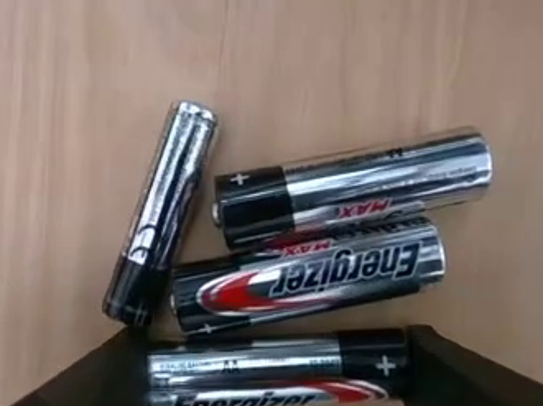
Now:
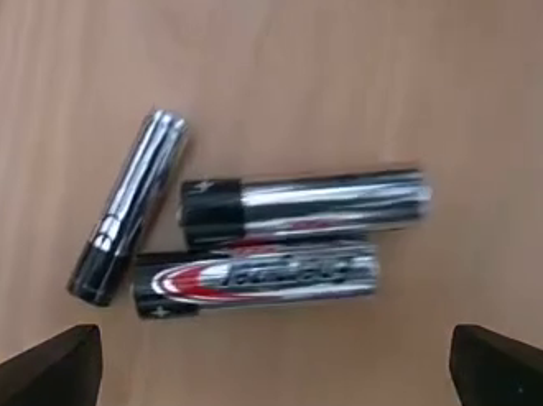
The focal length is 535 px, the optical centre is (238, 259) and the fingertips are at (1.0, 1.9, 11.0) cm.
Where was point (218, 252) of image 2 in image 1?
[264, 253]
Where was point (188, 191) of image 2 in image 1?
[225, 186]
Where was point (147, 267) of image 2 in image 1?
[188, 278]
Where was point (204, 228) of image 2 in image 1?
[246, 227]
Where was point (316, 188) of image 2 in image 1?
[366, 167]
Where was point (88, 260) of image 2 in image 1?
[123, 278]
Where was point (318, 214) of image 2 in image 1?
[370, 196]
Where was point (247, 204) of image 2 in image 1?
[293, 193]
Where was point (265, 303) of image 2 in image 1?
[324, 306]
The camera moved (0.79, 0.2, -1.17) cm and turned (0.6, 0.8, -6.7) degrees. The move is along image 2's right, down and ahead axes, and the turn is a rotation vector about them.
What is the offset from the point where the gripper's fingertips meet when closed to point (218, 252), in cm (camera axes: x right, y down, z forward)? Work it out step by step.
Same point in image 1: (264, 253)
Lens distortion: small
With the camera's turn undone = (264, 253) rotated by (-0.6, -0.8, 6.7) degrees = (257, 261)
Disparity in x = 257 - 218 = 39 px
Pixels from centre = 257 - 238 = 19 px
Depth = (focal length * move right - pixels from centre * move ahead) / disparity = (535 * 0.79 - 19 * (-1.17)) / 39 = (422.65 - (-22.23)) / 39 = 444.88 / 39 = 11.4 cm
Right of the camera = (x - centre x) * depth / focal length = (218 - 238) * 11.4 / 535 = -0.4 cm
Down from the camera = (y - centre y) * depth / focal length = (252 - 259) * 11.4 / 535 = -0.1 cm
From the fingertips = (right, down, depth) - fingertips = (-0.4, -0.1, 11.4) - (1.0, 1.9, 11.0) = (-1.4, -2.0, 0.4) cm
Between the fingers? maybe
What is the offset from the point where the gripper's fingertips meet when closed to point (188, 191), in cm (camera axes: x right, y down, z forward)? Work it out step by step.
Same point in image 1: (225, 186)
Lens distortion: small
With the camera's turn undone = (225, 186) rotated by (-0.6, -0.8, 6.7) degrees = (226, 190)
Disparity in x = 226 - 188 = 38 px
Pixels from centre = 226 - 238 = -12 px
Depth = (focal length * move right - pixels from centre * move ahead) / disparity = (535 * 0.79 - (-12) * (-1.17)) / 38 = (422.65 - 14.04) / 38 = 408.61 / 38 = 10.8 cm
Right of the camera = (x - centre x) * depth / focal length = (188 - 238) * 10.8 / 535 = -1.0 cm
Down from the camera = (y - centre y) * depth / focal length = (191 - 259) * 10.8 / 535 = -1.4 cm
From the fingertips = (right, down, depth) - fingertips = (-1.0, -1.4, 10.8) - (1.0, 1.9, 11.0) = (-2.0, -3.3, -0.2) cm
Between the fingers? no
